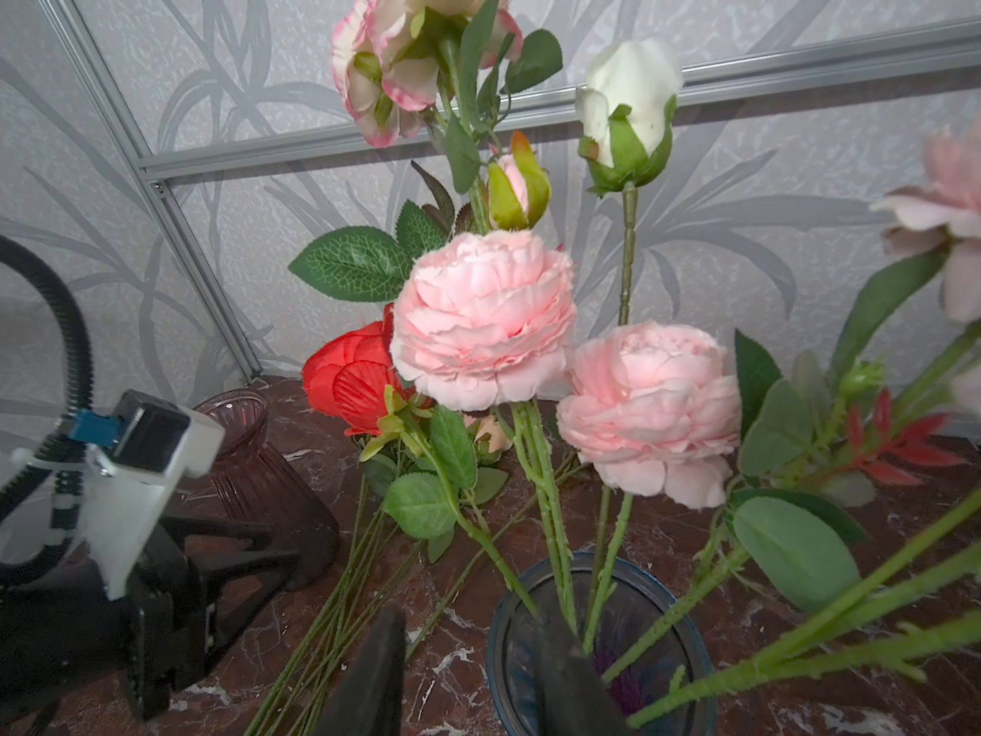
How far vertically does the blue vase sit from the gripper's forward line, in the gripper's own frame? Give it in centimetres. Reply in plain English. Answer: Estimate: 12.4 centimeters down.
In this picture, how far from the camera is the red rose? Give it in centimetres. Reply in plain English. Answer: About 22.2 centimeters from the camera.
How far in the gripper's pointing direction does the blue vase lie beyond the fingertips? Give it in centimetres. Reply in plain English. Answer: 6.9 centimeters or so.
Measure how far the stem located at [738, 555] is from the gripper's fingertips. Give it in centimetres. Reply in plain English. Answer: I'd put it at 13.8 centimeters.
